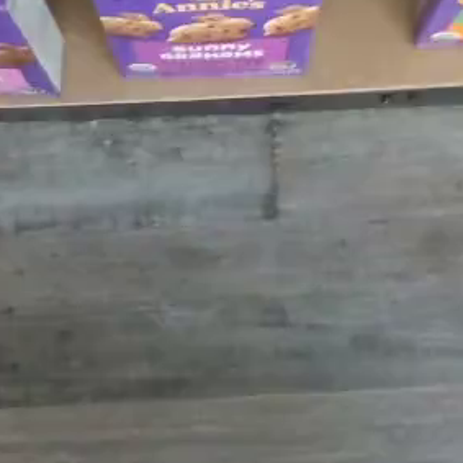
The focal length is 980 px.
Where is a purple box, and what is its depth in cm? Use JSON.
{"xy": [192, 7], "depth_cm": 60.4}
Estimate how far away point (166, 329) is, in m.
0.808
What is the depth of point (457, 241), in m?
0.799
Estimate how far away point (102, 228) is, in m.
0.816
